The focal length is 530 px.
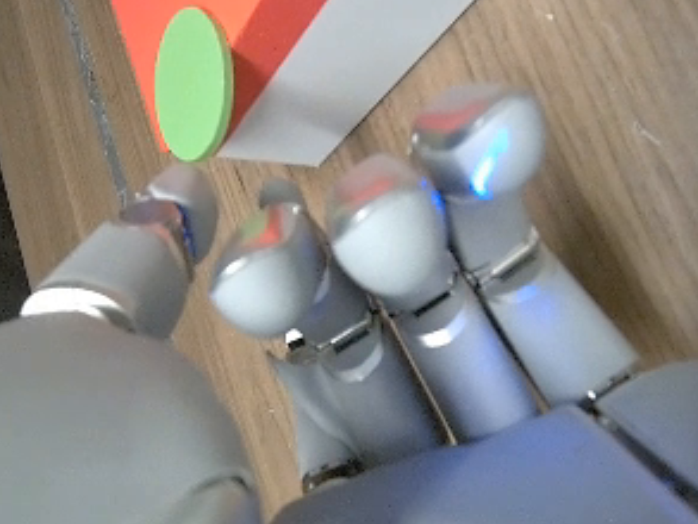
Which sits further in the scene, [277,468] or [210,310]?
[210,310]

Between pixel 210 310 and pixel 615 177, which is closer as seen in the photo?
pixel 615 177

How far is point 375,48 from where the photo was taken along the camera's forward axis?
0.207 metres

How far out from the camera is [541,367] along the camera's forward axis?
3.68 inches

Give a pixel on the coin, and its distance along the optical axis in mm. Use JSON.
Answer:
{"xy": [189, 79], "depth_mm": 189}

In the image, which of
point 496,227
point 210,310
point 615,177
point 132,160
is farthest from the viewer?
point 132,160

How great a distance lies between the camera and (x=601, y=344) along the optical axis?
0.302 ft

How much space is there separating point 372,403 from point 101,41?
422mm

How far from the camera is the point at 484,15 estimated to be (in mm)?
205

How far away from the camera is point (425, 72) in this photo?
0.731ft

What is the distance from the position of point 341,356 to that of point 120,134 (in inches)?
14.70

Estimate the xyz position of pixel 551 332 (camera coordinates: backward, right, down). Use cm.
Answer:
(-9.2, 3.5, 1.2)

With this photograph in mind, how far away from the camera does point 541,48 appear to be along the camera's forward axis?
0.624 feet

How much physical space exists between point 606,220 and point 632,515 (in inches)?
5.22

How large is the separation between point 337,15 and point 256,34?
0.028 m

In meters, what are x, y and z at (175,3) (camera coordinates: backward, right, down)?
(-0.201, -0.063, -0.085)

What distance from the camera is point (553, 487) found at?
68 millimetres

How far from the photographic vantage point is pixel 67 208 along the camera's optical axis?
1.632 feet
